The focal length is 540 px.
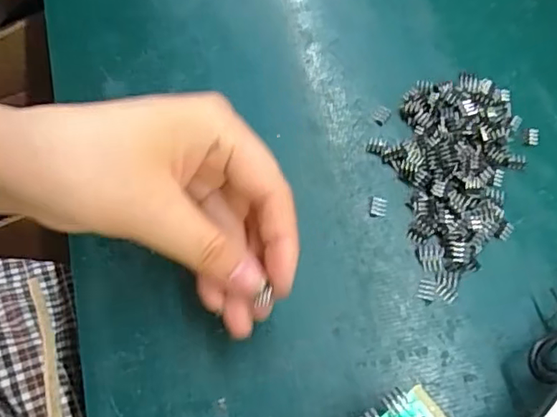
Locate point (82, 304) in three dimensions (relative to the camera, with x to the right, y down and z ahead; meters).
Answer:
(-0.090, 0.044, 0.252)

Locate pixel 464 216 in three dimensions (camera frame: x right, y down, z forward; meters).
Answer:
(0.091, 0.004, 0.263)

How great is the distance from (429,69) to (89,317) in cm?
22.1

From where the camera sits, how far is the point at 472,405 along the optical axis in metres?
0.236

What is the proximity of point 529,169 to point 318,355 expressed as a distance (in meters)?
0.146

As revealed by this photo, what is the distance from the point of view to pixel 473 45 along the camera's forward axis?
313 millimetres

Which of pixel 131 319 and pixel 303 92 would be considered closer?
pixel 131 319

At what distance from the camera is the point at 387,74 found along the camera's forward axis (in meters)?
0.301

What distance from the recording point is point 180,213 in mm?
198

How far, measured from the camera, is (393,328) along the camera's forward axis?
249 millimetres

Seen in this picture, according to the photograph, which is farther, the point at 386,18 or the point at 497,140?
the point at 386,18

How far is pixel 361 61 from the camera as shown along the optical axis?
1.001ft

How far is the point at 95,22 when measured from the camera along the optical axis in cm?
31.4

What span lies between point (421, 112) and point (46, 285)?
0.286 meters

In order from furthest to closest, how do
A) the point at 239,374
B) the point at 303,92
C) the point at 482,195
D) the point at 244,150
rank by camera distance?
the point at 303,92
the point at 482,195
the point at 239,374
the point at 244,150

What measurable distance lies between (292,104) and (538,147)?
0.133 metres

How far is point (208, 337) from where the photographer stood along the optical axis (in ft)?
0.810

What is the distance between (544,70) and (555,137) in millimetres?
45

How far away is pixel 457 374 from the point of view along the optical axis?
0.241 meters

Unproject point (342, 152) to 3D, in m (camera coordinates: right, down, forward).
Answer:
(0.034, -0.029, 0.285)

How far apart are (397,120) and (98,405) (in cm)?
20.2

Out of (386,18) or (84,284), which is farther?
(386,18)

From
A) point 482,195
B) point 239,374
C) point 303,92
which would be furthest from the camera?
point 303,92
